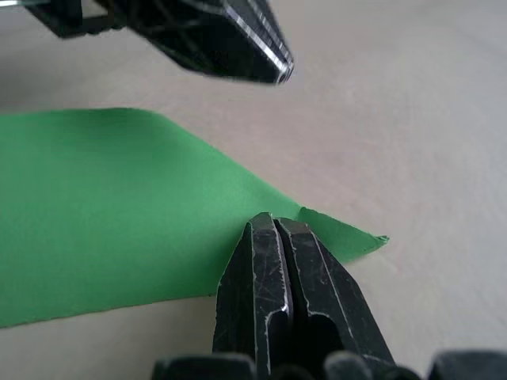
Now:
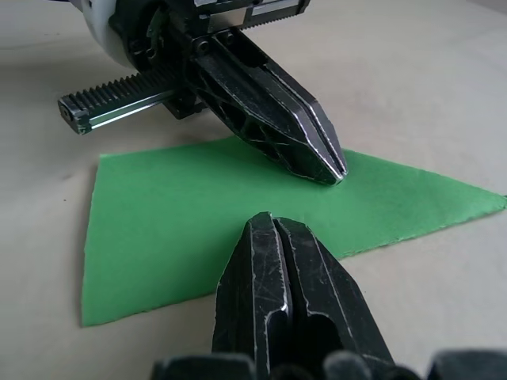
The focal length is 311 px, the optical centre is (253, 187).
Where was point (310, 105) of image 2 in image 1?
moved
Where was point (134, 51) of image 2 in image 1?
moved
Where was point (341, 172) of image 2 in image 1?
moved
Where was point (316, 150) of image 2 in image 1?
moved
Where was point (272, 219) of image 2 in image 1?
on the gripper
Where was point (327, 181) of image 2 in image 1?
moved
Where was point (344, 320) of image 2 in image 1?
on the gripper
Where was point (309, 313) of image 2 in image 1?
on the gripper
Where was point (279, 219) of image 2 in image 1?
on the gripper
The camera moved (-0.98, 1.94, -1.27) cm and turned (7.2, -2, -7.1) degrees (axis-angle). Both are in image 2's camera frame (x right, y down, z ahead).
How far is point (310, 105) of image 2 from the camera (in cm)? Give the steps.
Same point in image 1: it moved, so can't triangulate
Depth ≈ 11.2 cm
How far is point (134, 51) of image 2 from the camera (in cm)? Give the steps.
Same point in image 1: it moved, so can't triangulate
Depth ≈ 12.5 cm
